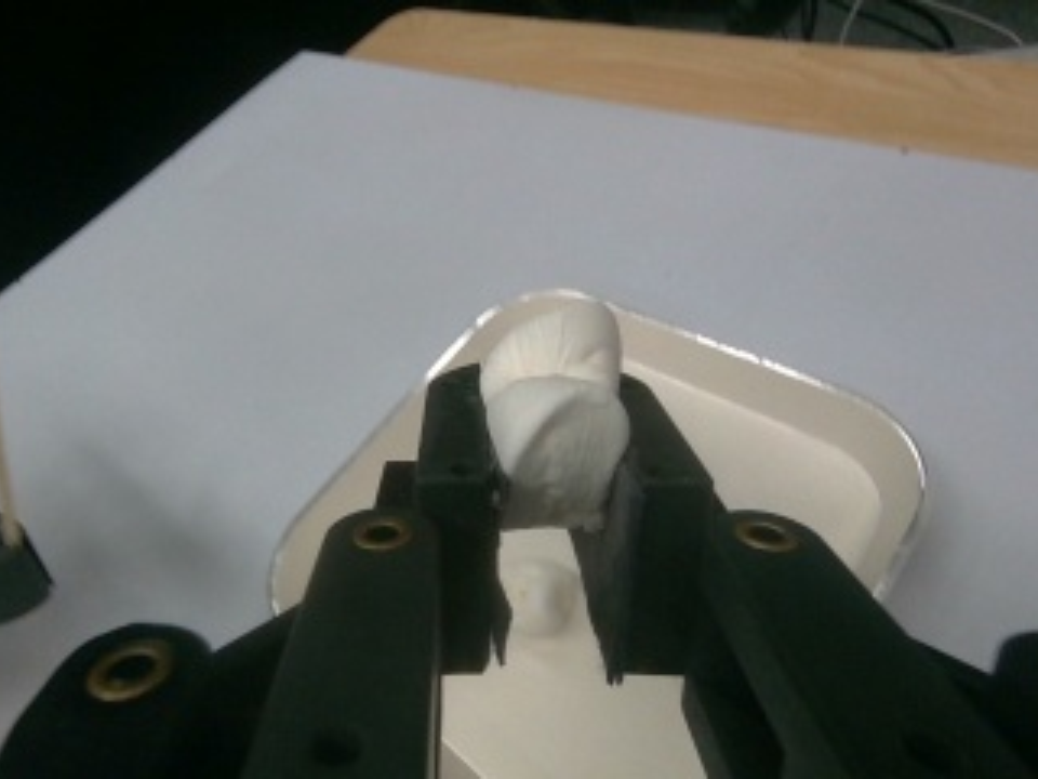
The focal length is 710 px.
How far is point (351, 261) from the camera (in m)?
0.34
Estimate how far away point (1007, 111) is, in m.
0.30
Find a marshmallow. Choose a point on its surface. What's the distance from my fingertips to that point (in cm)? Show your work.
Where the fingertips would meet: pixel (518, 430), depth ≈ 11.2 cm
Marshmallow: pixel (566, 430), depth ≈ 8.5 cm
Forward = object depth − fingertip depth = 8.5 − 11.2 = -2.7 cm
Right of the fingertips ≈ 0.4 cm
Down from the fingertips ≈ -0.2 cm
Straight-line distance = √(forward² + right² + down²) = √((-2.7)² + 0.4² + (-0.2)²) = 2.7 cm
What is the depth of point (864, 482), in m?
0.20
